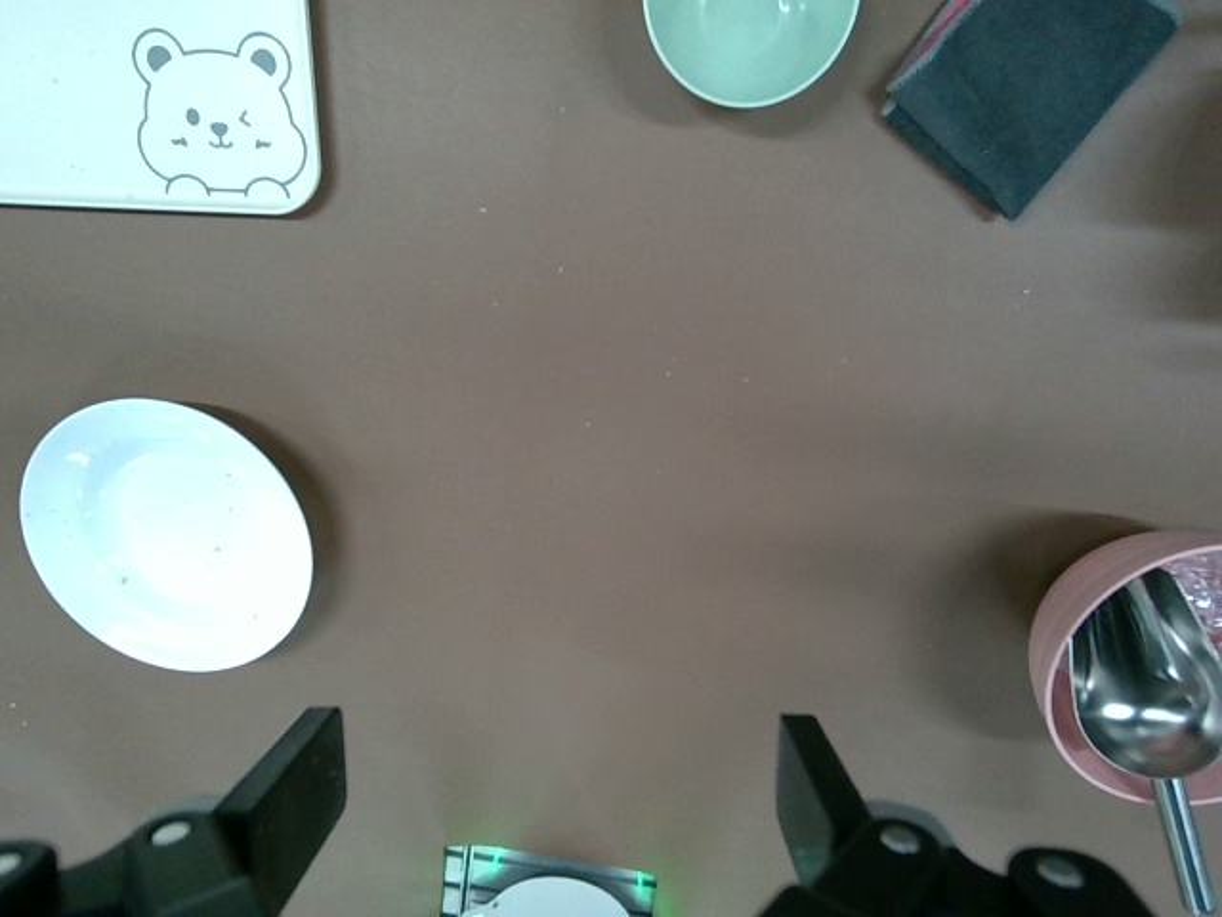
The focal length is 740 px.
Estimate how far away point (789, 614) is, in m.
0.575
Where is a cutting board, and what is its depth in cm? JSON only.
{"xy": [138, 104], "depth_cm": 48.6}
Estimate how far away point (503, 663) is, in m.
0.605
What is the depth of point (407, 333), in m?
0.526
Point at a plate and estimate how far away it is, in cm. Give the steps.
Location: (167, 535)
Edges: (46, 438), (287, 631)
Span in pixels = √((287 - 46)² + (631 - 438)²) = 309 px
Physical span ≈ 22.4 cm
Distance = focal length × physical span / span in pixels = 740 × 22.4 / 309 = 53.6 cm
